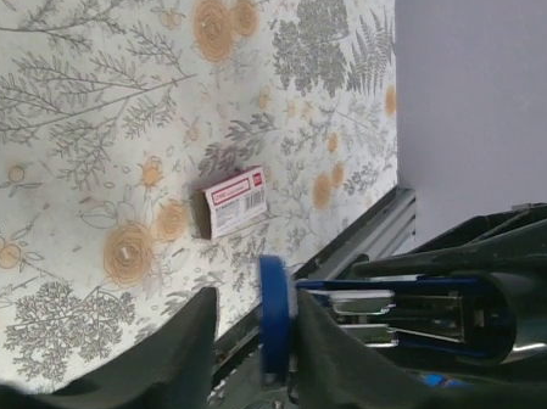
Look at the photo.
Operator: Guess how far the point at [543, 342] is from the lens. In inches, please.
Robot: The point at [543, 342] sits about 5.9 in away.
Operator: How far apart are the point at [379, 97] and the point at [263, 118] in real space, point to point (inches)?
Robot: Straight line: 10.3 in.
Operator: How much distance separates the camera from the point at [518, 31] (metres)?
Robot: Close to 0.624 m.
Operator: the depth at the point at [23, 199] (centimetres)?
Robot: I'd estimate 24.1 cm.
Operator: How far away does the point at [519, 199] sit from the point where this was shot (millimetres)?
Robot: It's roughly 701 mm from the lens.
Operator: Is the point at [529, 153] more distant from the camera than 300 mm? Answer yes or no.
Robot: Yes
